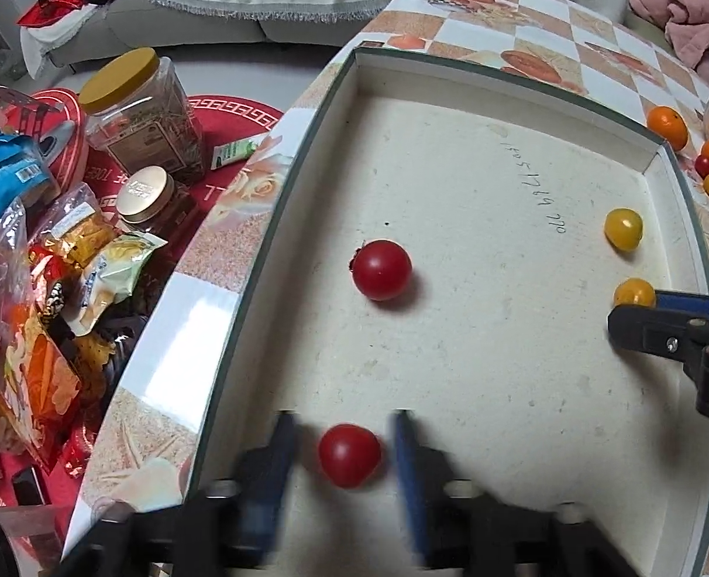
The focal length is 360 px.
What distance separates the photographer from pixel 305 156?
0.14 meters

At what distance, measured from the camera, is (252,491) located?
0.07 m

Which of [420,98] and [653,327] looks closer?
[653,327]

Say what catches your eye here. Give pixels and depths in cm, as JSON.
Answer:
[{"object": "shallow cream tray", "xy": [487, 174], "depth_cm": 17.4}]

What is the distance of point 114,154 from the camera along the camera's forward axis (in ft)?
1.13

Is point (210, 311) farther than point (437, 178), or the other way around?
point (437, 178)

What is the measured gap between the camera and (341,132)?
18.3 cm

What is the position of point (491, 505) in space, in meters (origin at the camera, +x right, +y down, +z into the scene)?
(0.031, 0.047, 0.066)

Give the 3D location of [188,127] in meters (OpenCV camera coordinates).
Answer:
(-0.213, -0.215, 0.404)

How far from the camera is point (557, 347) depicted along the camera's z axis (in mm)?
135

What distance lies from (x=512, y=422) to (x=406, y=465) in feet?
0.20

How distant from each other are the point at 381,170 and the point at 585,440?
0.16 metres

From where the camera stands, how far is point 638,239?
5.54 inches

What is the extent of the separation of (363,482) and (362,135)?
0.17 metres

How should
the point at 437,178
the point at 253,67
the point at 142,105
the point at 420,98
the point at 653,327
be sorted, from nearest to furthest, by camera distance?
the point at 653,327 < the point at 437,178 < the point at 420,98 < the point at 142,105 < the point at 253,67

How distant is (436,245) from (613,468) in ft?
0.42

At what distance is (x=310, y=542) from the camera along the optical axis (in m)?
0.11

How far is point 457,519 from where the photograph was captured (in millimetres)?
66
